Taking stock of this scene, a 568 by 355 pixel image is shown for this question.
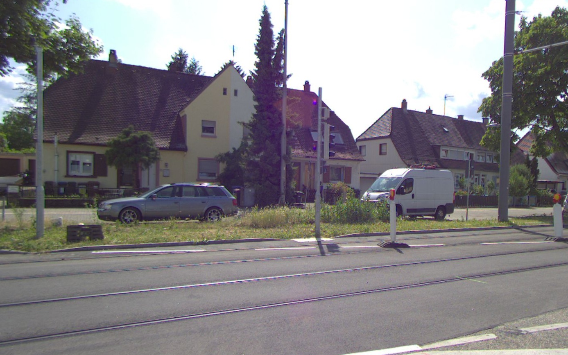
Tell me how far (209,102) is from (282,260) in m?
22.6

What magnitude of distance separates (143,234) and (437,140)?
1414 inches

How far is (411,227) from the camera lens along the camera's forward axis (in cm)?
1393

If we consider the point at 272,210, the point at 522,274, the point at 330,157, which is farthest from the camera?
the point at 330,157

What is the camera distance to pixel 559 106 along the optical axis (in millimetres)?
23994

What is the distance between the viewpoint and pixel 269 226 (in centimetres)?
1256

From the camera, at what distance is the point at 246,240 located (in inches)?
410

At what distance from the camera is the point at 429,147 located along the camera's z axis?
4020 cm

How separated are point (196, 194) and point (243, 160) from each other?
10.7m

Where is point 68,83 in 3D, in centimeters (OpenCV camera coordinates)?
(-1398, -582, 2762)

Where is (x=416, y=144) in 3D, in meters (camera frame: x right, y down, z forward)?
(13.15, -3.16, 39.32)

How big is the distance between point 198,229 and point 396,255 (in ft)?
17.5

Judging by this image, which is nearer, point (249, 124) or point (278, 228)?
point (278, 228)

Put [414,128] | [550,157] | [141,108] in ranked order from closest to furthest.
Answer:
[141,108] → [414,128] → [550,157]

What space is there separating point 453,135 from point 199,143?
96.3 ft

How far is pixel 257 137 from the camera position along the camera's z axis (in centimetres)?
2513

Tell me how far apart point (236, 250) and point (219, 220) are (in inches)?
180

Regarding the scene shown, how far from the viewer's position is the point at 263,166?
24.5 meters

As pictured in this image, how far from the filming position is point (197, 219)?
1321cm

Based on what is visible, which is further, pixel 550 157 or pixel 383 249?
pixel 550 157

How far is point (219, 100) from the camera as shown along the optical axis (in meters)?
29.2

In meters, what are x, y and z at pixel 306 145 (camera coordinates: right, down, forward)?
(1.81, -2.49, 32.57)
